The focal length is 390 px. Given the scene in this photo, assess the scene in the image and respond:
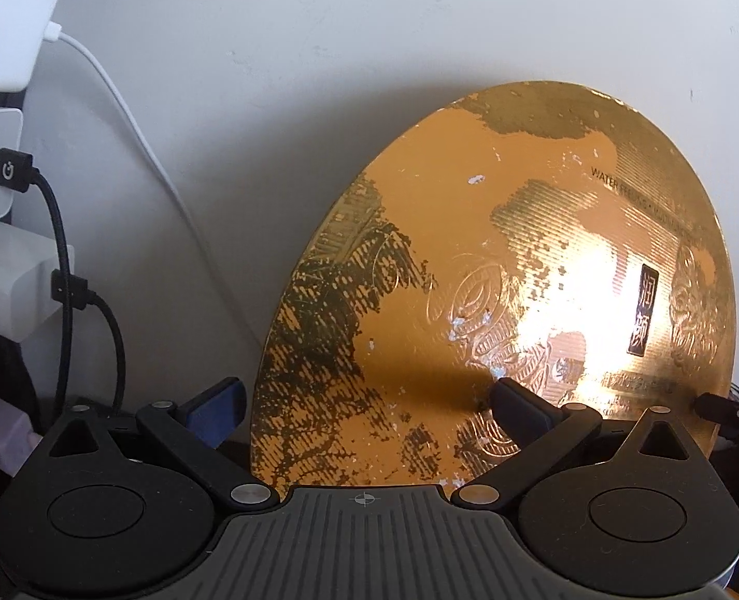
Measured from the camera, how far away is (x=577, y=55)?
0.528 ft

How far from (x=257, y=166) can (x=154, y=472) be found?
141mm

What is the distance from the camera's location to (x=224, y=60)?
0.142 m

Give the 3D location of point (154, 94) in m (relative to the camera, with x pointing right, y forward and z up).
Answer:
(-0.101, 0.141, 0.095)

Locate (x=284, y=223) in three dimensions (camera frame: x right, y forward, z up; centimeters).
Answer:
(-4.1, 17.9, 3.6)

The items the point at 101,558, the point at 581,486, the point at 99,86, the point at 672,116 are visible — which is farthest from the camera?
the point at 672,116

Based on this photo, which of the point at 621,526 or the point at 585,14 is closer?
the point at 621,526

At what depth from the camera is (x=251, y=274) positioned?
0.614 feet

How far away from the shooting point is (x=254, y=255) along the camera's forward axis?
18.4 centimetres

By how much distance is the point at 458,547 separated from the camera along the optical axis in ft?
0.158

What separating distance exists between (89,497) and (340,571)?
0.047 meters

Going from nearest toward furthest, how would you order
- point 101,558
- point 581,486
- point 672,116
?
point 101,558
point 581,486
point 672,116

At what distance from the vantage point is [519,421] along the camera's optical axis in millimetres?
113

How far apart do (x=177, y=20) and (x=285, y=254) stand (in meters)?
0.131

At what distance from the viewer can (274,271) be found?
0.189 m

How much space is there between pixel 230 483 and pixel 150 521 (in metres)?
0.018

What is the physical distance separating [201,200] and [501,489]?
0.169 m

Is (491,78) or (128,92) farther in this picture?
(491,78)

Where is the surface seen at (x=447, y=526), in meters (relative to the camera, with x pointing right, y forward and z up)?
(0.012, 0.053, -0.036)

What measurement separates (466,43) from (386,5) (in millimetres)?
43

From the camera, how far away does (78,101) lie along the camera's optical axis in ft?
0.431

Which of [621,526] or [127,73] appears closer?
[621,526]

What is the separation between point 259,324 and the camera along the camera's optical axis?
0.656 ft
